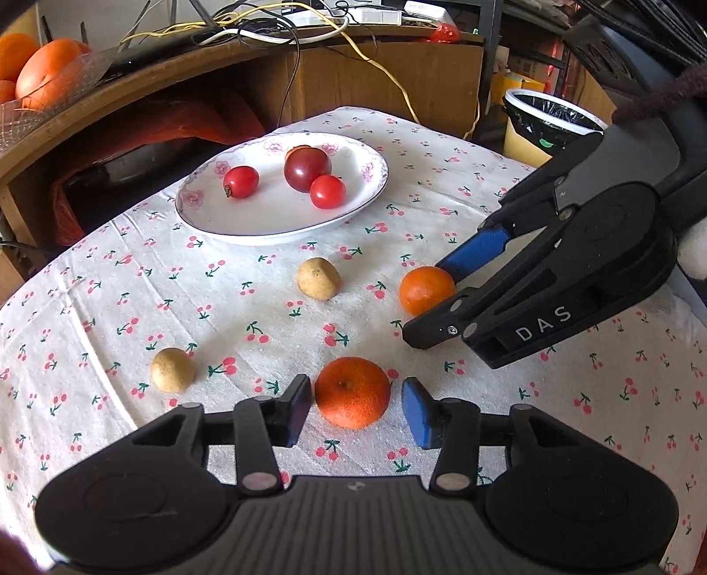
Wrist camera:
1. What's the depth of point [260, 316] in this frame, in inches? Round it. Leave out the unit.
8
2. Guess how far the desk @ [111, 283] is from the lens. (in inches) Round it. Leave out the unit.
8
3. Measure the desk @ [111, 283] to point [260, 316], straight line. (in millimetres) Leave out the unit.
142
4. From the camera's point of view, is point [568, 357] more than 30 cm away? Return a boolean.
false
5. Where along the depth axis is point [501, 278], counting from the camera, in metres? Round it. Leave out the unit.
0.12
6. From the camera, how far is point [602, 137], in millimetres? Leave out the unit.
112
